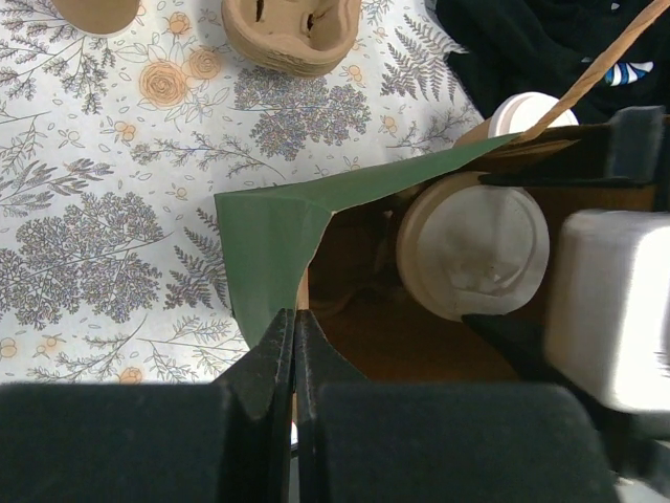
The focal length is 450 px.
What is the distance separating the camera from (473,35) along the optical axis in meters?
0.463

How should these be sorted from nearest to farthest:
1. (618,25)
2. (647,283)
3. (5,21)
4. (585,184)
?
(647,283), (585,184), (5,21), (618,25)

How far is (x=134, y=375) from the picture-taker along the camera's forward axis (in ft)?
1.175

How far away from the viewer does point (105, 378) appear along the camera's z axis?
1.148ft

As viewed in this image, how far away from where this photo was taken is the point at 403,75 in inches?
18.06

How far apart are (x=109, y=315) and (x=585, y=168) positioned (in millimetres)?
340

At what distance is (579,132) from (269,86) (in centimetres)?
29.1

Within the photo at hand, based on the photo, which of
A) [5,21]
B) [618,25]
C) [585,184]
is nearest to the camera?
[585,184]

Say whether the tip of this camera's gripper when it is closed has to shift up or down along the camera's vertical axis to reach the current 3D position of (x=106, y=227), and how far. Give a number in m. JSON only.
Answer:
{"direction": "up", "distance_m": 0.040}

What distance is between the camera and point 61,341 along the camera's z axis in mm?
340

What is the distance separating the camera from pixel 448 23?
1.539 ft

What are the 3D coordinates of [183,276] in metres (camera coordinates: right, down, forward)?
(-0.129, 0.021, 0.375)

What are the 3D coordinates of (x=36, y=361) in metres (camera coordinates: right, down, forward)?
(-0.234, 0.086, 0.333)

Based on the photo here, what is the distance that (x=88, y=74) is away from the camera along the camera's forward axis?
0.353 m

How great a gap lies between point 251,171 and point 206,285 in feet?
0.356

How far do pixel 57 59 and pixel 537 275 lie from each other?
15.23 inches

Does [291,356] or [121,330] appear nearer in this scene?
[291,356]

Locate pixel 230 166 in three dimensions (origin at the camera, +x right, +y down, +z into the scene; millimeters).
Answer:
(-93, -75, 393)

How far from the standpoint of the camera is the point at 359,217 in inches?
14.98

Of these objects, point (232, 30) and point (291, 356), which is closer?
point (291, 356)

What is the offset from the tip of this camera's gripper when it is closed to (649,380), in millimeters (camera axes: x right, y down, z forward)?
(76, 6, -55)

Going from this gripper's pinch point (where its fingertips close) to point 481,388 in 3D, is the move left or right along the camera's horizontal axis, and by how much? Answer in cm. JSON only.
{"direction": "right", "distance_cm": 2.4}

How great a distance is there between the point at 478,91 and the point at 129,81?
34.2 centimetres

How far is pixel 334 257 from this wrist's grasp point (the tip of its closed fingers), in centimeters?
23.4

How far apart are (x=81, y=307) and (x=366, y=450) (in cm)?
37.6

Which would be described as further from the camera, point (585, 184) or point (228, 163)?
point (228, 163)

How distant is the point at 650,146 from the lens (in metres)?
0.143
